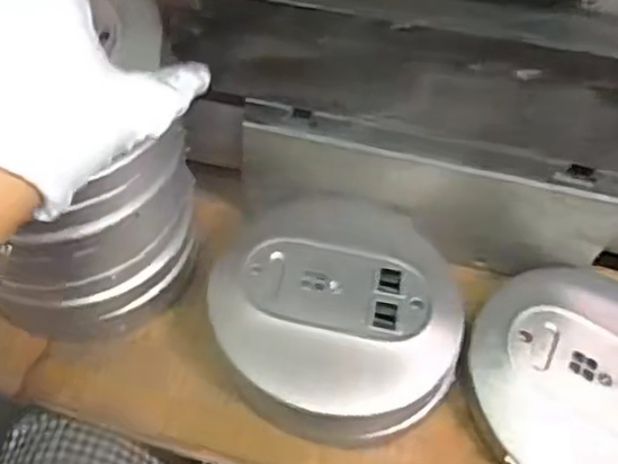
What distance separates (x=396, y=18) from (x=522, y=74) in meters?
0.06

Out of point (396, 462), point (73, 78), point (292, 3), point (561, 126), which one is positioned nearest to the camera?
point (73, 78)

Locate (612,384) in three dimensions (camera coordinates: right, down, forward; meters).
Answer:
(0.160, 0.079, 0.429)

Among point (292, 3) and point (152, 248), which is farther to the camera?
point (152, 248)

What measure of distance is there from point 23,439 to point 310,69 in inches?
17.01

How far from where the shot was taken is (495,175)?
420 mm

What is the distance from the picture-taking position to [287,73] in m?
0.37

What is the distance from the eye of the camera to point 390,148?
419 mm

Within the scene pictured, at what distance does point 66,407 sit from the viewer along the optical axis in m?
0.41

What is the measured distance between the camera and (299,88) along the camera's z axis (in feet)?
1.27

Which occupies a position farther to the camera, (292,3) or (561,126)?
(561,126)

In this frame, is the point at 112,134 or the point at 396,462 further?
the point at 396,462

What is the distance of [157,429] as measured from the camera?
1.349 feet

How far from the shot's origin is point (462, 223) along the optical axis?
45.8 centimetres

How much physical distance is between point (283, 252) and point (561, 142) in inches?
6.12

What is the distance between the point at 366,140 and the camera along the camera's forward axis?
0.41 meters

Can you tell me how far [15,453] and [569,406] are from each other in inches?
17.17

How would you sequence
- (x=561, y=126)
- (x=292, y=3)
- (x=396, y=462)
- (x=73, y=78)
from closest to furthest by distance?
(x=73, y=78)
(x=292, y=3)
(x=561, y=126)
(x=396, y=462)

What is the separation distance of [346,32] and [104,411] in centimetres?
24.5

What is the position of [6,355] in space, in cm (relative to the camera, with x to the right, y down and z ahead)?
(-17.9, 7.2, 42.2)

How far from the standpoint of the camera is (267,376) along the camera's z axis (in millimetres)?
395

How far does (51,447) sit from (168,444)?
9.95 inches

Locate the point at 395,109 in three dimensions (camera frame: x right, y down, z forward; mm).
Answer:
(45, -66, 392)
